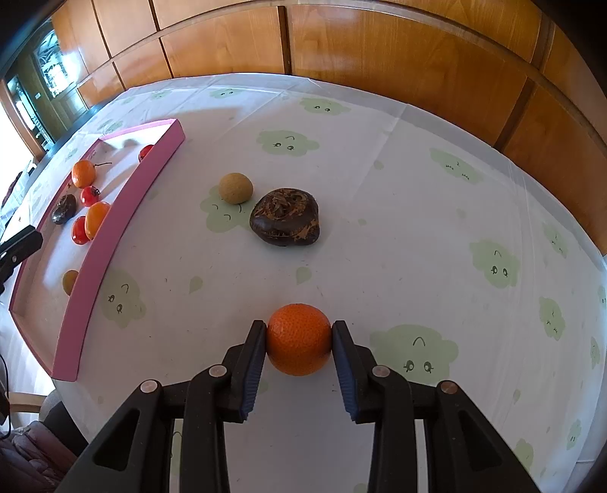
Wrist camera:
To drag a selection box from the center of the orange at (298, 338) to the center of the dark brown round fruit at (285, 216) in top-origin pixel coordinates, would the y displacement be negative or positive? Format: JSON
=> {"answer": "negative"}
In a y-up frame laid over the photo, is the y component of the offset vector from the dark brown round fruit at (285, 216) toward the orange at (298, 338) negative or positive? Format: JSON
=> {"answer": "negative"}
